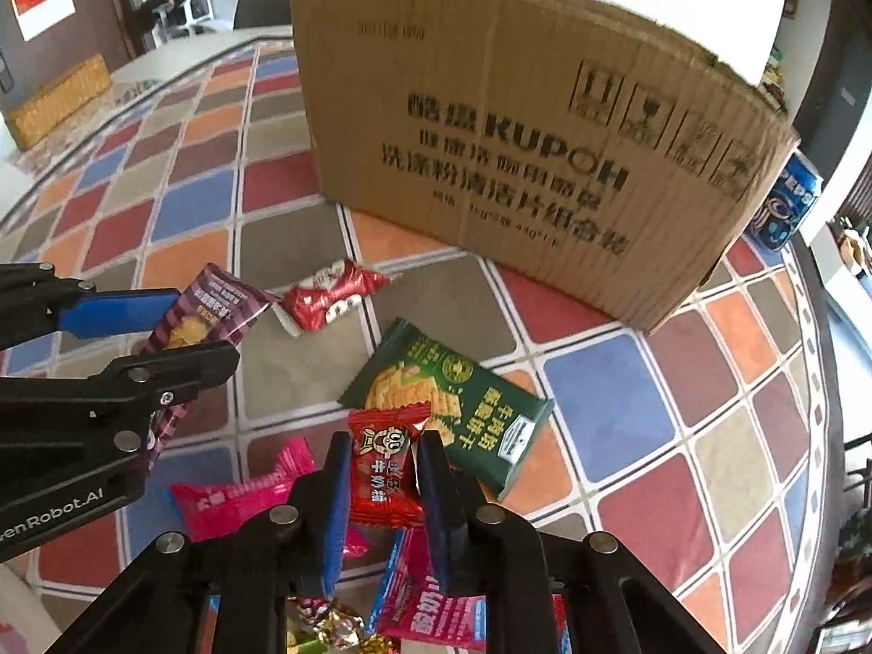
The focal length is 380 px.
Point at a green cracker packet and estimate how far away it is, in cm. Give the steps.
Pixel: (441, 397)
Endpoints: (367, 361), (531, 452)
Span in the image = sqrt((531 - 367)^2 + (452 - 361)^2) = 188 px
Real span: about 8.6 cm
Depth = focal length * real span / span in the image = 380 * 8.6 / 188 = 17.4 cm
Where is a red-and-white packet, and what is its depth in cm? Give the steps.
Pixel: (331, 300)
Endpoints: (281, 321), (372, 270)
Span in the image = sqrt((372 - 281)^2 + (321 - 270)^2) = 104 px
Real span: about 5.3 cm
Depth = focal length * real span / span in the image = 380 * 5.3 / 104 = 19.4 cm
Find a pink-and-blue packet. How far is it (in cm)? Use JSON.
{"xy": [429, 600], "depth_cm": 11.7}
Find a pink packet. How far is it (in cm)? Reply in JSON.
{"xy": [237, 500], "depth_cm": 12.2}
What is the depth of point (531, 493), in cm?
15.0
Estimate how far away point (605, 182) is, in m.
0.130
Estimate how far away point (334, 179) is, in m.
0.220
